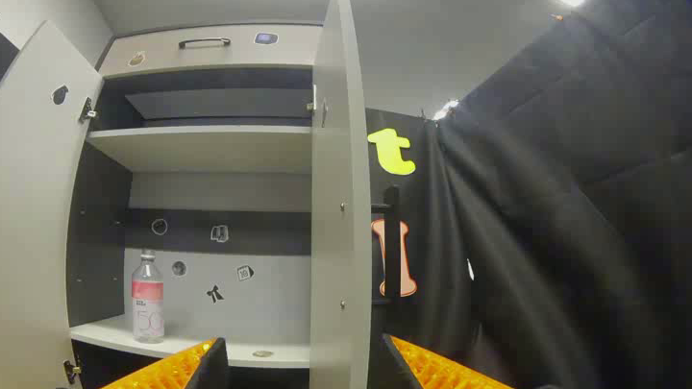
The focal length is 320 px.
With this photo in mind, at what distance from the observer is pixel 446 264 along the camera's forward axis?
3.464 ft

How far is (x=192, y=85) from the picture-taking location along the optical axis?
68.0 centimetres

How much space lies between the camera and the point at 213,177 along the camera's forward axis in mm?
802

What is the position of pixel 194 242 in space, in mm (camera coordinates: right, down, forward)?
(-401, 144, 740)

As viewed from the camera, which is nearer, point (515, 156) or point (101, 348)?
point (101, 348)

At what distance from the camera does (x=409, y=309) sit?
0.969 m

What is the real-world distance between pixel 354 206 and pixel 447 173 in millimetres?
1082

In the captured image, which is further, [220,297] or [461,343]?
[461,343]

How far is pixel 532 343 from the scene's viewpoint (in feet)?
2.364

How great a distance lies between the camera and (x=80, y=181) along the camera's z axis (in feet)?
1.779

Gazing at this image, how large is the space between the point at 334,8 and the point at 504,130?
89.2 centimetres

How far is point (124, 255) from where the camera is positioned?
0.690 meters

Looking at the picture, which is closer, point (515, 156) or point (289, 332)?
point (289, 332)

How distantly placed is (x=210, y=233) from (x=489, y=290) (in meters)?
0.932

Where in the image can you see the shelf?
[263,353]

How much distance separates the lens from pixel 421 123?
141.6 cm

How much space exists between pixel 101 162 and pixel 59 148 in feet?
0.610

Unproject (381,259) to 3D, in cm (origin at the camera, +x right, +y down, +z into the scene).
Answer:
(11.8, 23.9, 98.0)
